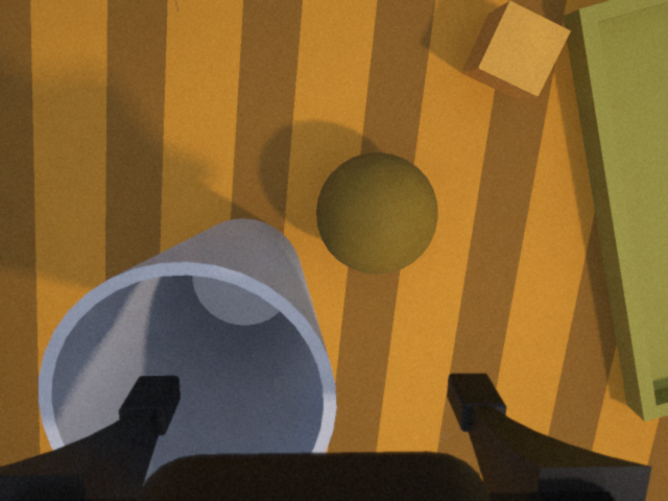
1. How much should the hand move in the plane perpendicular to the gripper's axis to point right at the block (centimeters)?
right: 7 and up: 8
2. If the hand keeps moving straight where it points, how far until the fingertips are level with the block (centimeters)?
9
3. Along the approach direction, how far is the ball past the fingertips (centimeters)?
6
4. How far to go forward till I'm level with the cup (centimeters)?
8
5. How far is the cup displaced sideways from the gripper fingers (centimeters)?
left: 4
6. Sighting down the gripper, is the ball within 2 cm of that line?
nope
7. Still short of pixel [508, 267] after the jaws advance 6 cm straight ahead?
yep
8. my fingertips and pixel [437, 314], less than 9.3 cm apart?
nope
